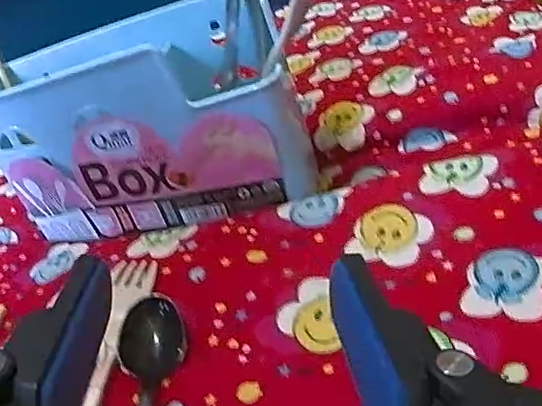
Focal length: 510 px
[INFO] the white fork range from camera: 24 centimetres
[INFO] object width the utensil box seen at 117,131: 13 centimetres
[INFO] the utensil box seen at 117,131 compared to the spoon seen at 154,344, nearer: The spoon
